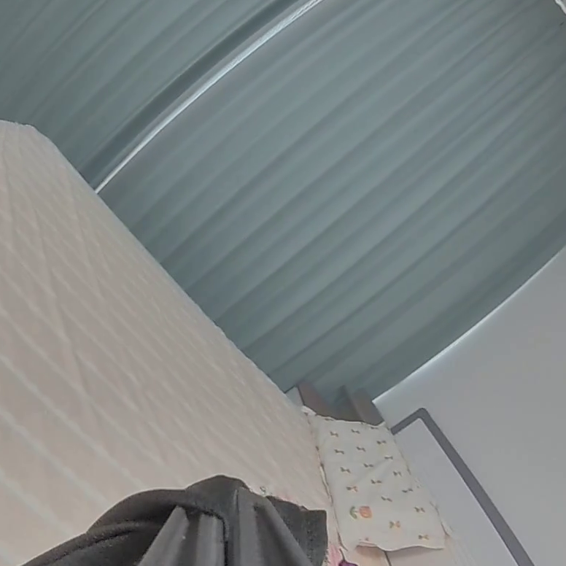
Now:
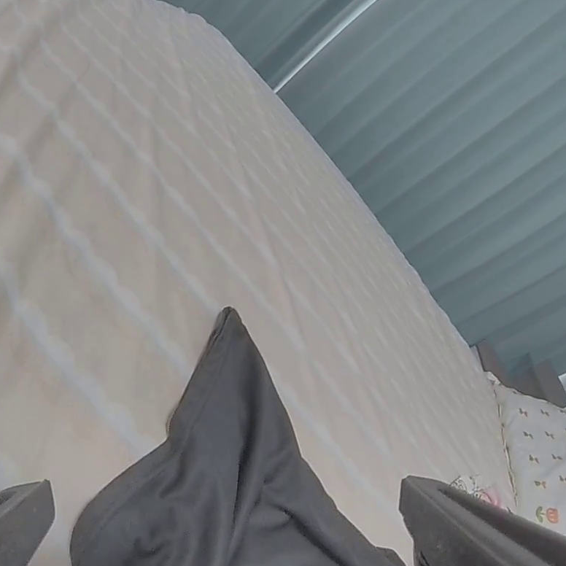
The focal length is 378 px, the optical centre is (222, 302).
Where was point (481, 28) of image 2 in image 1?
[271, 127]
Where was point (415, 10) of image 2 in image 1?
[217, 115]
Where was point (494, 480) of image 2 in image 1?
[300, 489]
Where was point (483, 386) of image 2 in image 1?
[294, 418]
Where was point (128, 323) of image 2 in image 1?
out of view
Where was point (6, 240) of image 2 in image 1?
out of view
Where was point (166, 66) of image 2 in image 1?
out of view
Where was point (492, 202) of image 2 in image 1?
[289, 266]
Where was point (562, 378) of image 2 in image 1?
[375, 401]
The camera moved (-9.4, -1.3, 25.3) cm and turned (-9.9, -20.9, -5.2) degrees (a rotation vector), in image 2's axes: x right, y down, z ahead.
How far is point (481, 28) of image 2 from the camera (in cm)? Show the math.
Same point in image 1: (271, 127)
Lens distortion: too large to triangulate
Depth ≈ 98.3 cm
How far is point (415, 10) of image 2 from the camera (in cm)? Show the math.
Same point in image 1: (217, 115)
Lens distortion: too large to triangulate
Depth ≈ 104.6 cm
